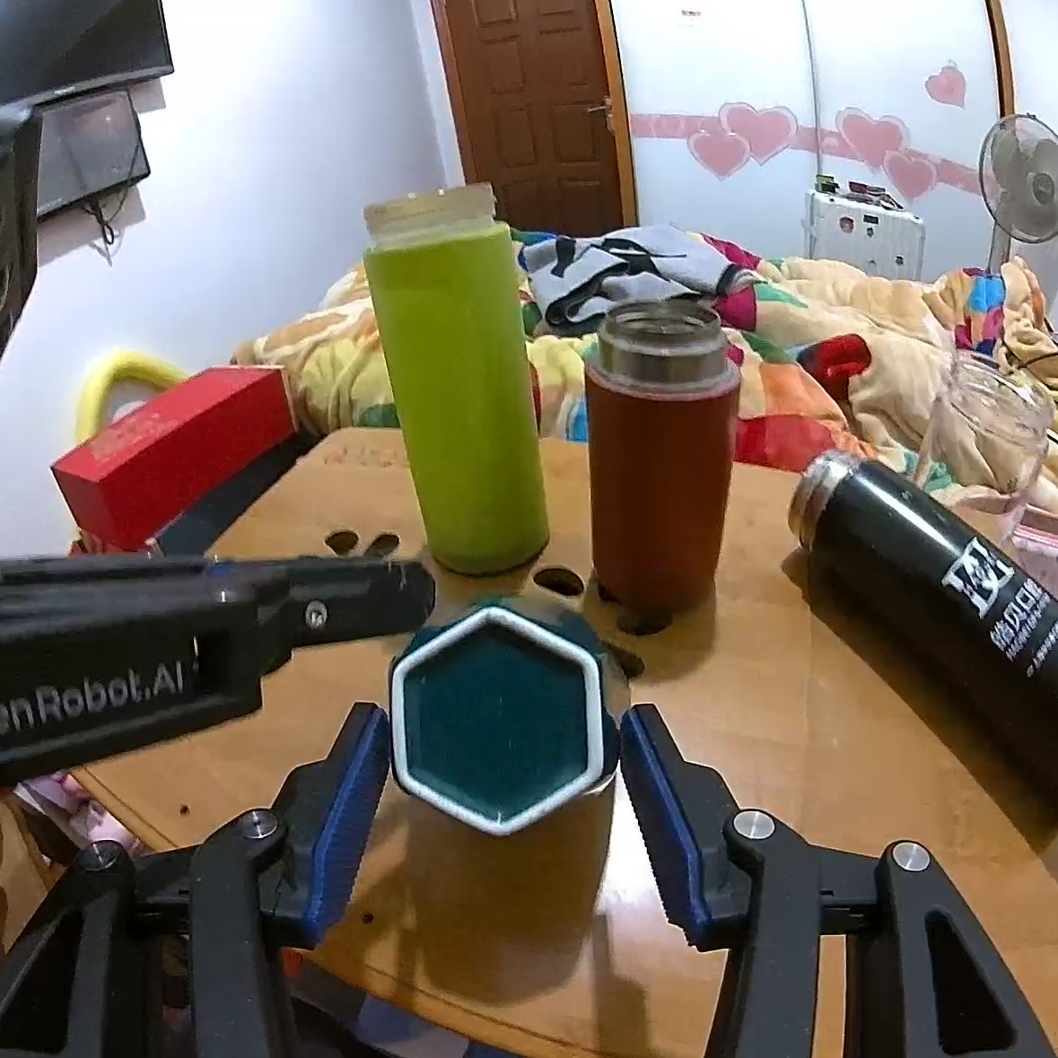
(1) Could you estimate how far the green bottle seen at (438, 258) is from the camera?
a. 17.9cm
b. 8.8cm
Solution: a.
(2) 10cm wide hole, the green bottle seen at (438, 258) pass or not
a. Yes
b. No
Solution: a.
